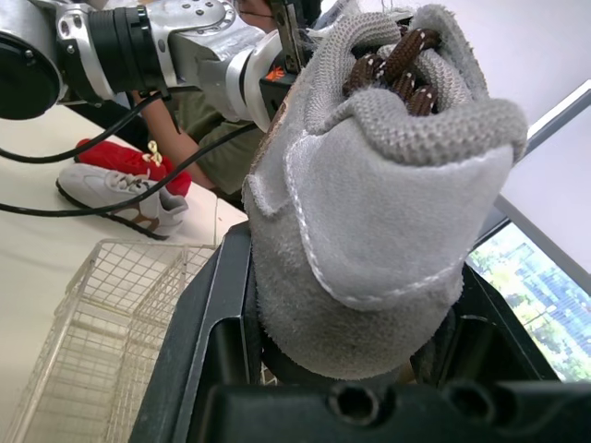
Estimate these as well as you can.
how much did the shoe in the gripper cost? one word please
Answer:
unknown
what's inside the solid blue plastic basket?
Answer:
the basket is actually white wire
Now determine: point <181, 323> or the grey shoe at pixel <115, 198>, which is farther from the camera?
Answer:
the grey shoe at pixel <115, 198>
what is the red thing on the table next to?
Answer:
it's next to a white and tan shoe.
